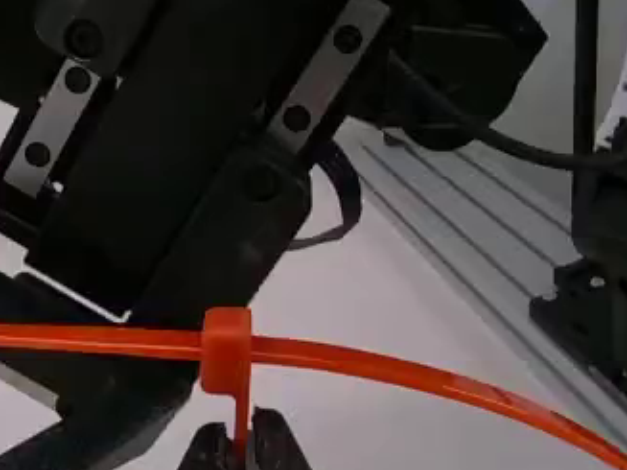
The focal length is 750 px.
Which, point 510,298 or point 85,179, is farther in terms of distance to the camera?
point 510,298

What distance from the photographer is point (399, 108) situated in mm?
244

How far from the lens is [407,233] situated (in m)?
0.75

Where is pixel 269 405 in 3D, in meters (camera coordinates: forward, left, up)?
(0.570, 0.034, -0.127)

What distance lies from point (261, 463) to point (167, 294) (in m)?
0.09

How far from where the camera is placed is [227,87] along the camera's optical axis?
15.2cm

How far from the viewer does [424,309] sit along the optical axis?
2.148 ft

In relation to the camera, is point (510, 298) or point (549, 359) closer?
point (549, 359)

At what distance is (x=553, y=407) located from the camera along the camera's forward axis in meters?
0.53

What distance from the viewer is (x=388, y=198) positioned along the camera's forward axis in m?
0.78

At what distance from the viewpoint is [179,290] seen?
16.0 cm

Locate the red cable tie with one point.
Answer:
(223, 344)

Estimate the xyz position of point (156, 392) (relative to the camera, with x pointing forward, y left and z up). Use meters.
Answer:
(0.151, 0.032, -0.032)

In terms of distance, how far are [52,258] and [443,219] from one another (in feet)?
1.95

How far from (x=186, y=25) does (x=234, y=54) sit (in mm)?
11

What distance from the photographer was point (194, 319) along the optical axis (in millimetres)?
162

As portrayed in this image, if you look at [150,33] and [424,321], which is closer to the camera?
[150,33]

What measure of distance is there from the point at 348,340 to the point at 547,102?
494 mm
